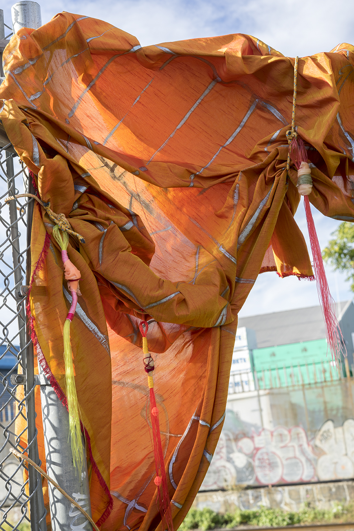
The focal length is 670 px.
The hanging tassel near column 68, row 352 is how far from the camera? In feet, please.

3.5

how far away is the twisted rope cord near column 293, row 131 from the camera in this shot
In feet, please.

4.2

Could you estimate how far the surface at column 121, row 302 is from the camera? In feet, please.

3.9

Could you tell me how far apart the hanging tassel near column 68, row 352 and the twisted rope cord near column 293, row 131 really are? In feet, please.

2.0

